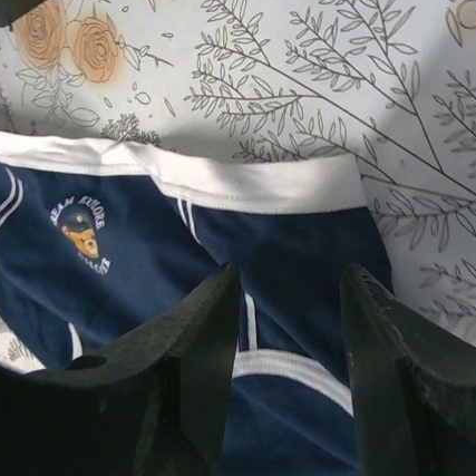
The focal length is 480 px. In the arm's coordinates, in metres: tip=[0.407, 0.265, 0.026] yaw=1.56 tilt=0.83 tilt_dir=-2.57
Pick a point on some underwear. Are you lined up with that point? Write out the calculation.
Underwear: at (95, 224)
Spot straight below the gripper: (301, 266)
Gap right in the image ≈ -0.098 m
Gap up in the image ≈ 0.003 m
Image right, in the arm's axes = (cos(yaw), sin(yaw)) = (cos(1.56), sin(1.56)) = (0.011, 1.000)
Image up, in the arm's axes = (-sin(yaw), cos(yaw)) = (-1.000, 0.011)
Move = gap right * image right + gap up * image up = -0.098 * (0.011, 1.000) + 0.003 * (-1.000, 0.011) = (-0.004, -0.098) m
Goal = tip + move = (0.407, 0.265) + (-0.004, -0.098) = (0.403, 0.167) m
Distance to move = sqrt((-0.004)^2 + (-0.098)^2) = 0.098 m
Lined up (within 0.02 m)? 0.098 >= 0.02, so no
